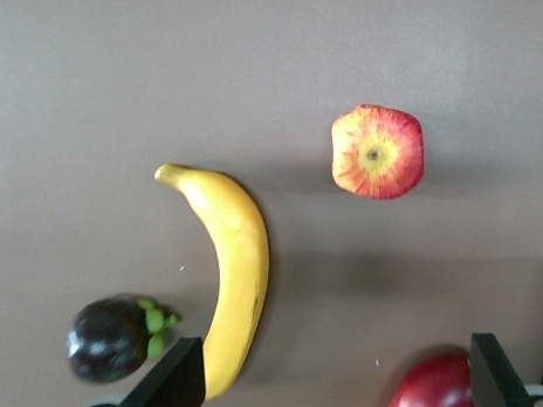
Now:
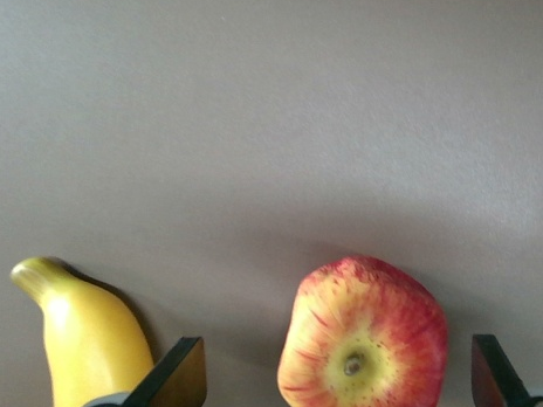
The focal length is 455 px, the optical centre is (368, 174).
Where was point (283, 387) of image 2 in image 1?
[337, 176]
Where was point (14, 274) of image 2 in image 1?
[157, 175]
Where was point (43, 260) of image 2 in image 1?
[171, 164]
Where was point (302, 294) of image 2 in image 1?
[335, 125]
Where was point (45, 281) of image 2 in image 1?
[177, 175]
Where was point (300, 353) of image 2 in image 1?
[342, 153]
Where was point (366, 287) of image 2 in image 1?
[369, 110]
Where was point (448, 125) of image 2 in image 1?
[396, 11]
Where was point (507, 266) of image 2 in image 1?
[454, 91]
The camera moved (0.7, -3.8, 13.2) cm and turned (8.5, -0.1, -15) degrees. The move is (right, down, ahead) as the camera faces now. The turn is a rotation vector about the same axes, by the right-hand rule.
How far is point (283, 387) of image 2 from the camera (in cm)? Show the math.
Match in image 1: (337, 176)
Lens distortion: small
With the camera's turn undone = (337, 176) rotated by (-8.5, 0.1, 15) degrees = (329, 235)
Shift in y = 235 - 387 = -152 px
Pixels from centre = 235 - 174 = 61 px
Depth = (focal length · move down - pixels from centre · move ahead) / shift = (455 · (-3.8) - 61 · 13.2) / (-152) = (-1729 - 805.2) / (-152) = -2534.2 / (-152) = 16.7 cm
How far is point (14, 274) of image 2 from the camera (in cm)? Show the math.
Match in image 1: (157, 175)
Lens distortion: small
With the camera's turn undone = (157, 175) rotated by (-8.5, 0.1, 15) degrees = (156, 187)
Shift in x = 156 - 14 = 142 px
Pixels from centre = 156 - 368 = -212 px
Depth = (focal length · move right - pixels from centre · move ahead) / shift = (455 · 0.7 - (-212) · 13.2) / 142 = (318.5 - (-2798.4)) / 142 = 3116.9 / 142 = 21.9 cm
